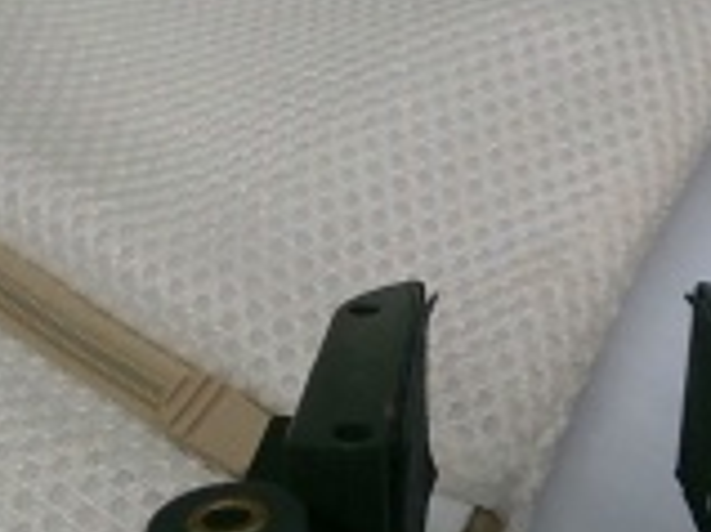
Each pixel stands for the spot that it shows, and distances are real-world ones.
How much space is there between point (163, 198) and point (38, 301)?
28 mm

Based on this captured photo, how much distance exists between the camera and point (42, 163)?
183 millimetres

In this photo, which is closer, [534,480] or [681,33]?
[534,480]

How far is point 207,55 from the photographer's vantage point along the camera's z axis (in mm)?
202

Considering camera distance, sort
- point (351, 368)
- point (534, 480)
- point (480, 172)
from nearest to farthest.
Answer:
1. point (351, 368)
2. point (534, 480)
3. point (480, 172)

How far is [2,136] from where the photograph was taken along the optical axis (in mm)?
189

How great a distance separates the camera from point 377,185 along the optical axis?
16.7 centimetres

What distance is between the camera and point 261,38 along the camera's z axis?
8.00 inches

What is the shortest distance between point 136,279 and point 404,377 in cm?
8.6

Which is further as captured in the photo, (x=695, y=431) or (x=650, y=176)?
(x=650, y=176)

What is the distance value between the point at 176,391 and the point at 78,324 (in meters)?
0.026

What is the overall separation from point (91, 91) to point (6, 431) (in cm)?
8.3

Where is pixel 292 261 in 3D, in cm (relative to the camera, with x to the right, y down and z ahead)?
(-0.9, 0.0, 16.0)

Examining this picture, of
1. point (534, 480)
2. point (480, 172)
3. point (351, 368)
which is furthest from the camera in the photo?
point (480, 172)

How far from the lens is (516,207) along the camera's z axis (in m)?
0.159

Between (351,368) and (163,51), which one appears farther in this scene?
(163,51)

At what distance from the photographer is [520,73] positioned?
0.580ft

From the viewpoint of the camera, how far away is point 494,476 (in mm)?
128

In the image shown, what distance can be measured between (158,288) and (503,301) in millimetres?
54

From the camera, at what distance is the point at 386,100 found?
0.592 ft

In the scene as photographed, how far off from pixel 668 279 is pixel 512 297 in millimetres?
33

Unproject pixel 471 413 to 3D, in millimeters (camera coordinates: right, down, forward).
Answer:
(17, 21, 134)

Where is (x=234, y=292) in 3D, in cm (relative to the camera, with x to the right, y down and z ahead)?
(-1.8, 0.4, 15.4)
